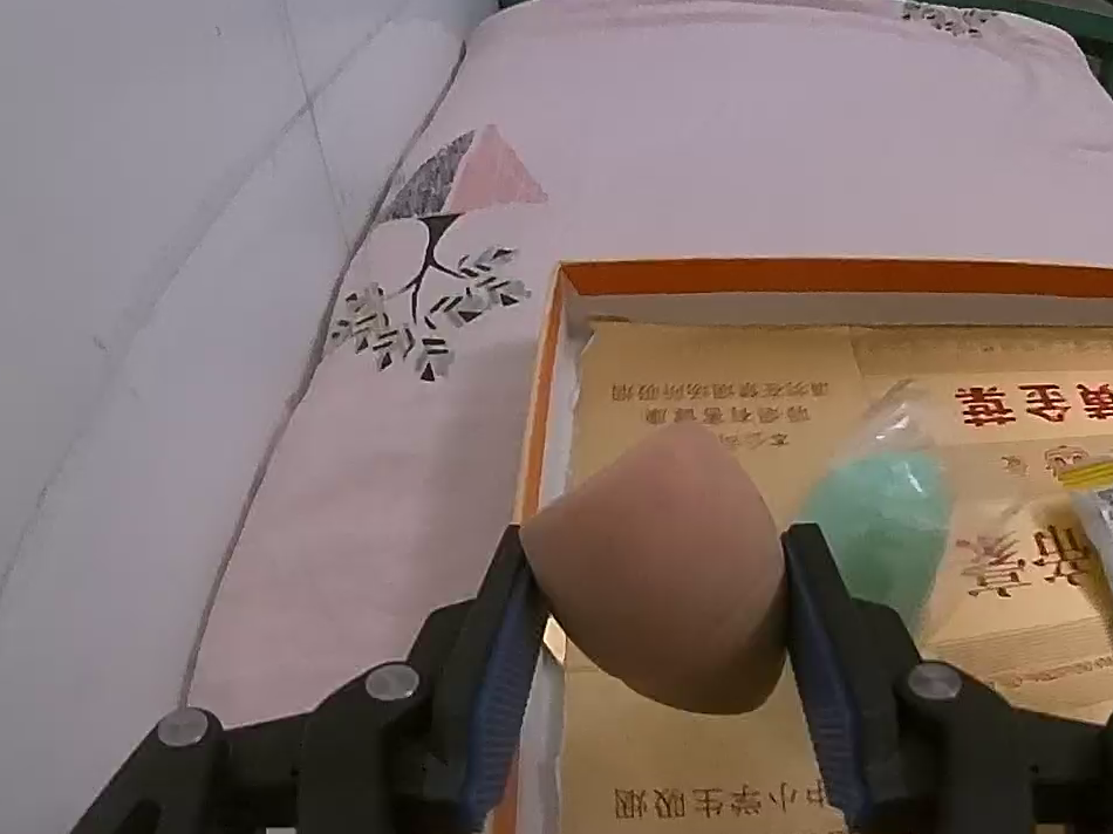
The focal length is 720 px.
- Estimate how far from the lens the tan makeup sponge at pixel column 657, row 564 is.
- 4 in.
